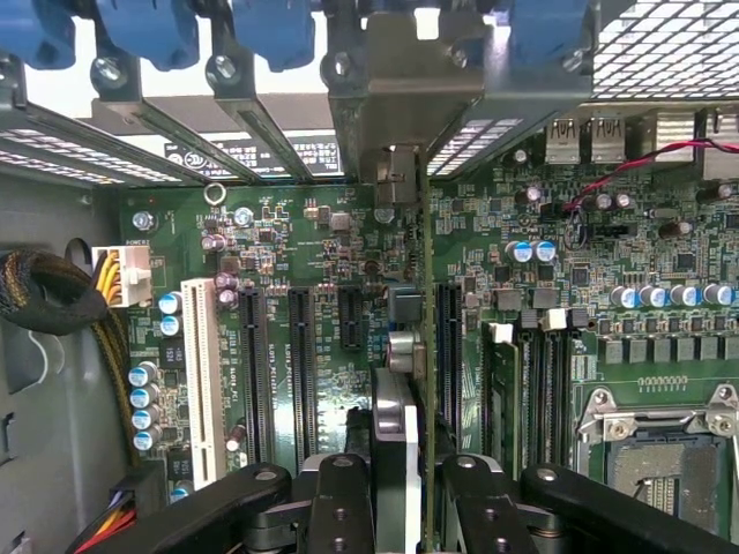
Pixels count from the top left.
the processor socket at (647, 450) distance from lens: 19.8 centimeters
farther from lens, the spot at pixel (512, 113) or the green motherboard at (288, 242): The green motherboard at (288, 242)
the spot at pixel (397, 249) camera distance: 19.1 centimeters
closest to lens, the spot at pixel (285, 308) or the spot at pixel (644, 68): The spot at pixel (644, 68)
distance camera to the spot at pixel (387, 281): 19.1 centimeters
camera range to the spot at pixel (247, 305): 18.7 centimeters
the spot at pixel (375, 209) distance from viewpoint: 18.8 centimeters
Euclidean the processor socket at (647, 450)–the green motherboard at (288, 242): 18.1 centimeters
